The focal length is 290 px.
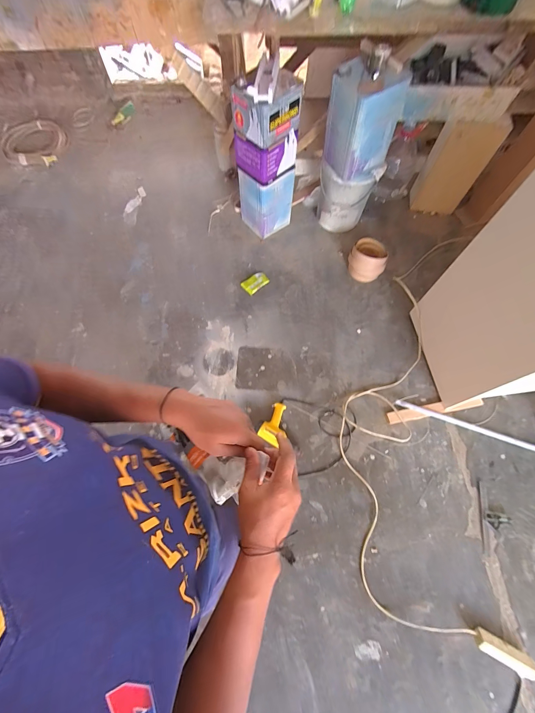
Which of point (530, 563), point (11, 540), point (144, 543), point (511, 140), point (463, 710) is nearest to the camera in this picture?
point (11, 540)

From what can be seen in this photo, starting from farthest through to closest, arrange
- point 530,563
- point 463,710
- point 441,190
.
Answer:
1. point 441,190
2. point 530,563
3. point 463,710

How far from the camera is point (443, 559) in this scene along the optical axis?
1.21 metres

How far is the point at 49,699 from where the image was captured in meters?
0.12

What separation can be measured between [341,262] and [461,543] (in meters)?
1.55

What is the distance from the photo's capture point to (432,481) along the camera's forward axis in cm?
132.4

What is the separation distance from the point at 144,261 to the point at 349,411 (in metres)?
1.47

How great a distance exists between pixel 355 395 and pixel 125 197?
2.09 metres

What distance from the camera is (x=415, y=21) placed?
134.1 centimetres

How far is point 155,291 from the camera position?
5.561ft

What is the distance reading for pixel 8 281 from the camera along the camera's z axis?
1.74 m

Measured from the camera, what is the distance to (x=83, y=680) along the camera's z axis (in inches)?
5.50

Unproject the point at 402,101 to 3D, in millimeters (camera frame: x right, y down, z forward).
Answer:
(587, -1120, 1405)

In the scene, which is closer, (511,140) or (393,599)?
(393,599)

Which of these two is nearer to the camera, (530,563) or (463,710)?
(463,710)

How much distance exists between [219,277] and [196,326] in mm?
363

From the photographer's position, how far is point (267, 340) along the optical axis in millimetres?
1592

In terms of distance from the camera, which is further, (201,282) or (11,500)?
(201,282)

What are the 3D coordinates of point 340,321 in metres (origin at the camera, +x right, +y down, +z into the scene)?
(0.395, -0.182, 1.657)

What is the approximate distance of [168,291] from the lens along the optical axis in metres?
1.70

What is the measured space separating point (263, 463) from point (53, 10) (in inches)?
93.31

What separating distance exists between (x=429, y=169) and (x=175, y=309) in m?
1.77

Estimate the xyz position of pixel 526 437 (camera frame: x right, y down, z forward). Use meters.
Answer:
(1.195, 0.385, 1.395)
